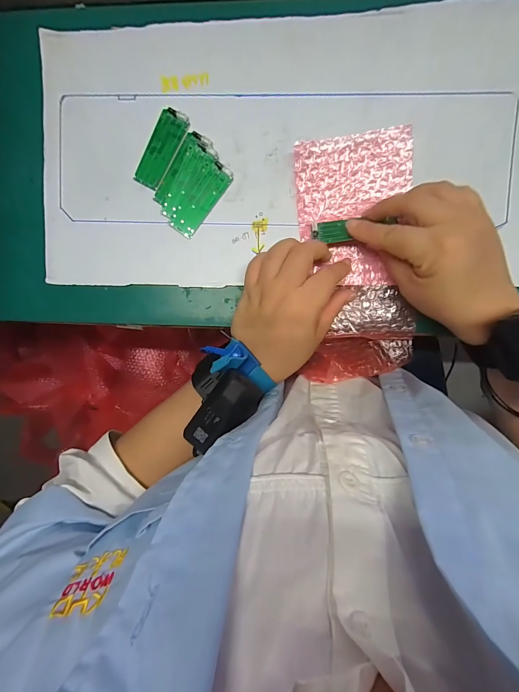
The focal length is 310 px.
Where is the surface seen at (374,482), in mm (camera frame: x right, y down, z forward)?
(63, 74, 168)

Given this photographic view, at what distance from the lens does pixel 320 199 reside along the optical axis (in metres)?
0.286

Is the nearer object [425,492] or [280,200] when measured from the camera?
[425,492]

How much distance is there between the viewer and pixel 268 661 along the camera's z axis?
0.410ft

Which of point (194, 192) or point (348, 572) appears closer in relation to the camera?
point (348, 572)

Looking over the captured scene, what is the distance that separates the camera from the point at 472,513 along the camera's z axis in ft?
0.475

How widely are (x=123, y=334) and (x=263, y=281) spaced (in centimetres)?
74.9

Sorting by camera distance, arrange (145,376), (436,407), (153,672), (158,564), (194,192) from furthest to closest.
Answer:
(145,376)
(194,192)
(436,407)
(158,564)
(153,672)

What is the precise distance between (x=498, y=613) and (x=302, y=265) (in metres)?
0.222

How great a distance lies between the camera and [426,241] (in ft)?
0.734

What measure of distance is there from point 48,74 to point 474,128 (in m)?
0.401

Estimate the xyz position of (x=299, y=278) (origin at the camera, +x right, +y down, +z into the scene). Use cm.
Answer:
(3.3, -5.5, 25.4)

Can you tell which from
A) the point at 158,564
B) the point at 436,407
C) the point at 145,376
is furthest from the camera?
the point at 145,376

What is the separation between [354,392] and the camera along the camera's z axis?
27.7cm

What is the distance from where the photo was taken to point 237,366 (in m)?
0.261

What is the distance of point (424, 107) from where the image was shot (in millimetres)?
273

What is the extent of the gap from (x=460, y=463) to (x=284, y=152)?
28.7cm

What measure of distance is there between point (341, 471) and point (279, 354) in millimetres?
117

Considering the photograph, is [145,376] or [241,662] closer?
[241,662]

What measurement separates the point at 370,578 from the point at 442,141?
1.132 feet

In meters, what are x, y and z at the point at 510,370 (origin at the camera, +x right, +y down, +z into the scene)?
(0.177, 0.017, 0.218)

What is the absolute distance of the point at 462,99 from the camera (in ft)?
0.879

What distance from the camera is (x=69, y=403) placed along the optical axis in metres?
0.959
